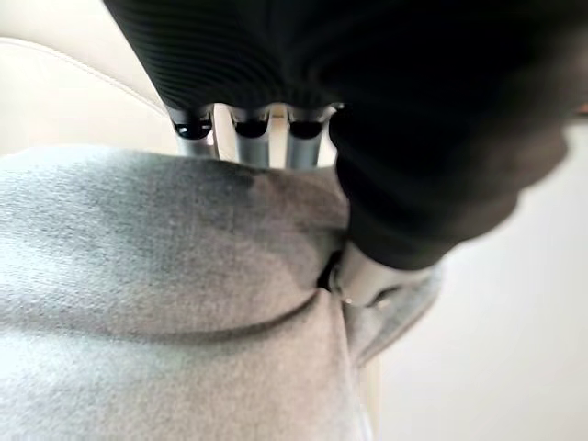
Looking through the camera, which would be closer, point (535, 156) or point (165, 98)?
point (535, 156)

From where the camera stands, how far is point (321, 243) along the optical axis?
10.6cm

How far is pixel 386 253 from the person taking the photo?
0.076m

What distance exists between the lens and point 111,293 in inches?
3.26

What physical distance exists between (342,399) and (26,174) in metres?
0.124

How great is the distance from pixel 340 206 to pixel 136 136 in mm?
418

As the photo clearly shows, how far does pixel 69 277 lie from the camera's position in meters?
0.078

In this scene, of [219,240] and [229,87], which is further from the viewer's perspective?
[219,240]

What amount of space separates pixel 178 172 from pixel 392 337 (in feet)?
0.339

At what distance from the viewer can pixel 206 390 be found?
0.292ft

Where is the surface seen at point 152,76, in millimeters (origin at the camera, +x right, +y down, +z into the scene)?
(-38, -41, 74)

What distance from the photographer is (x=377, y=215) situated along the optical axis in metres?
0.067

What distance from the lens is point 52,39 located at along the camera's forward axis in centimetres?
33.0

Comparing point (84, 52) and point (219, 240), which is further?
point (84, 52)

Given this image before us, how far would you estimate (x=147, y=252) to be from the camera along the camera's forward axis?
0.294ft

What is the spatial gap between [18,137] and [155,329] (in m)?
0.379

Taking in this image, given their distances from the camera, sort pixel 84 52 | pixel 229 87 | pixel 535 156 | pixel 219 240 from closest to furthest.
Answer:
pixel 535 156 < pixel 229 87 < pixel 219 240 < pixel 84 52

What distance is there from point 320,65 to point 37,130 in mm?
418

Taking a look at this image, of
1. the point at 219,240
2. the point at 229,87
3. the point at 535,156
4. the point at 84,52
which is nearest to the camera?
the point at 535,156

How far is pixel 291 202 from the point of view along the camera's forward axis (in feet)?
0.347

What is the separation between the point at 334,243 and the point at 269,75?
59mm

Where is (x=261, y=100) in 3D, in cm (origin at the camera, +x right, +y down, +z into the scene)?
(-1.1, -3.9, 8.1)

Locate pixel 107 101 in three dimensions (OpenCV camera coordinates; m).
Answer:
(-0.253, -0.179, 0.380)
